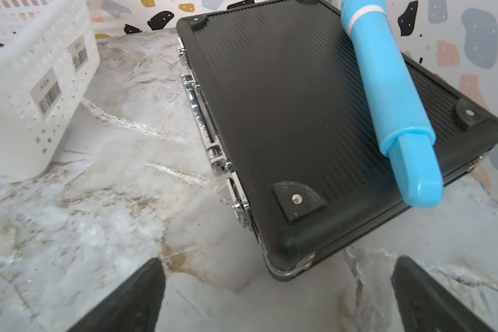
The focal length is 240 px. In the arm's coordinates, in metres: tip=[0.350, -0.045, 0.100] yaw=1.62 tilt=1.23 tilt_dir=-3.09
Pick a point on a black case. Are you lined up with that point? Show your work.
Black case: at (294, 109)
Where the gripper would land, going straight down: (281, 313)
Error right in the picture ≈ 0.010 m
Error up in the picture ≈ 0.116 m
Picture right, in the arm's axes = (cos(yaw), sin(yaw)) = (cos(1.62), sin(1.62)) = (-0.049, 0.999)
Picture up, in the arm's axes = (-sin(yaw), cos(yaw)) = (-0.999, -0.049)
Move = error right * picture right + error up * picture up = 0.010 * (-0.049, 0.999) + 0.116 * (-0.999, -0.049) = (-0.116, 0.004) m
Goal = tip + move = (0.350, -0.045) + (-0.116, 0.004) = (0.234, -0.041) m
Length of the move = sqrt((-0.116)^2 + 0.004^2) = 0.116 m
Lined up (within 0.02 m)? 0.116 >= 0.02, so no
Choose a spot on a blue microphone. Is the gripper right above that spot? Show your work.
Blue microphone: at (392, 91)
Where the gripper would land, going straight down: (281, 313)
Error right in the picture ≈ 0.074 m
Error up in the picture ≈ 0.101 m
Picture right, in the arm's axes = (cos(yaw), sin(yaw)) = (cos(1.62), sin(1.62)) = (-0.049, 0.999)
Picture up, in the arm's axes = (-sin(yaw), cos(yaw)) = (-0.999, -0.049)
Move = error right * picture right + error up * picture up = 0.074 * (-0.049, 0.999) + 0.101 * (-0.999, -0.049) = (-0.105, 0.069) m
Goal = tip + move = (0.350, -0.045) + (-0.105, 0.069) = (0.245, 0.024) m
Length of the move = sqrt((-0.105)^2 + 0.069^2) = 0.126 m
Lined up (within 0.02 m)? 0.126 >= 0.02, so no
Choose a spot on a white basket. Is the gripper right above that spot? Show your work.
White basket: at (15, 72)
Where the gripper would land, going straight down: (281, 313)
Error right in the picture ≈ -0.197 m
Error up in the picture ≈ 0.119 m
Picture right, in the arm's axes = (cos(yaw), sin(yaw)) = (cos(1.62), sin(1.62)) = (-0.049, 0.999)
Picture up, in the arm's axes = (-sin(yaw), cos(yaw)) = (-0.999, -0.049)
Move = error right * picture right + error up * picture up = -0.197 * (-0.049, 0.999) + 0.119 * (-0.999, -0.049) = (-0.109, -0.203) m
Goal = tip + move = (0.350, -0.045) + (-0.109, -0.203) = (0.241, -0.248) m
Length of the move = sqrt((-0.109)^2 + (-0.203)^2) = 0.230 m
Lined up (within 0.02 m)? 0.230 >= 0.02, so no
